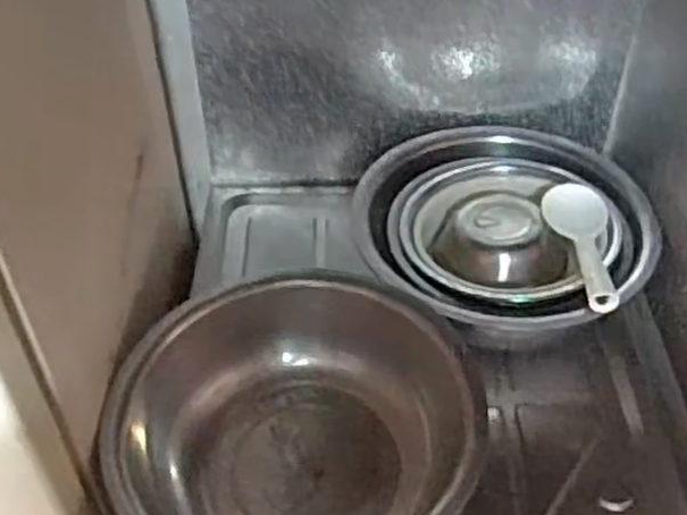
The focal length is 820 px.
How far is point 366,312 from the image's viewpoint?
804 mm

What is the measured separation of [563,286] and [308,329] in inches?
11.01

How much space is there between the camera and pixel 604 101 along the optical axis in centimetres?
105.5

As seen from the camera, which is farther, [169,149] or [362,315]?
[169,149]

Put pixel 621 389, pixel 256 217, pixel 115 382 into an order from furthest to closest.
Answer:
pixel 256 217
pixel 621 389
pixel 115 382

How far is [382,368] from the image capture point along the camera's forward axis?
807 millimetres

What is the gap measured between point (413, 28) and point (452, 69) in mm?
74

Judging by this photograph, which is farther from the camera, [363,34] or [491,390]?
[363,34]

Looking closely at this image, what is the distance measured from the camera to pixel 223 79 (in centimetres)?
104.6

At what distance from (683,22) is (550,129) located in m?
0.248

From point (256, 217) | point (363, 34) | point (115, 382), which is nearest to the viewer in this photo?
point (115, 382)

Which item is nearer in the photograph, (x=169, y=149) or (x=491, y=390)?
(x=491, y=390)

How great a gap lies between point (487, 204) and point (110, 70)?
44.5cm

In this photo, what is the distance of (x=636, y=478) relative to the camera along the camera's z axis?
0.801 metres

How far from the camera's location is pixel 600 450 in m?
0.829

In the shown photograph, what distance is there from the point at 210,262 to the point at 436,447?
16.21 inches

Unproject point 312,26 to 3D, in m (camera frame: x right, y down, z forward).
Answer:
(-0.037, -0.279, 0.996)

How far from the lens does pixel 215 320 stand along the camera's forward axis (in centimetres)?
80.1

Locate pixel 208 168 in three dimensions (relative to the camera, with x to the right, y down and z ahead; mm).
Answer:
(-184, -122, 1131)

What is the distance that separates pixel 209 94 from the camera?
1062 millimetres

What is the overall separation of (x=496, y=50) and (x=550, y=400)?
430mm

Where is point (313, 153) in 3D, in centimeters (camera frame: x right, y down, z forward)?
(-4.0, -14.2, 112.9)

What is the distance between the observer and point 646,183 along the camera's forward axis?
0.967m
